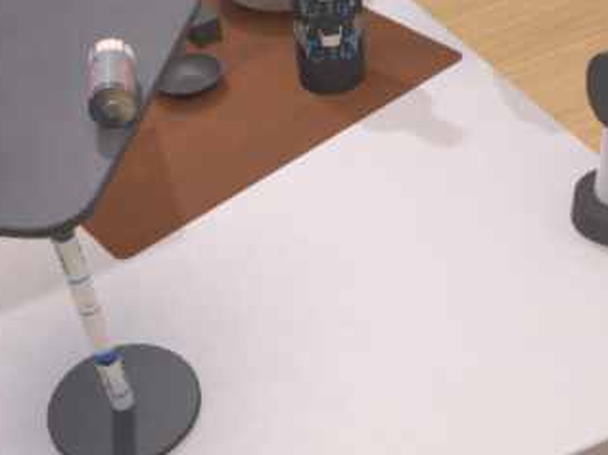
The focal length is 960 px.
Checking the battery at (112,85) against the spot at pixel (436,150), the one with less depth is the battery at (112,85).
The image puts the bowl at (192,75) at a depth of 113.7 cm.
Of the spot at pixel (83,398) and the spot at pixel (359,64), the more remote from the camera is the spot at pixel (359,64).
The bowl at (192,75) lies at a distance from the spot at pixel (137,308) of about 37.0 cm.
The distance of the battery at (112,85) from the spot at pixel (359,64) is about 60.4 cm.
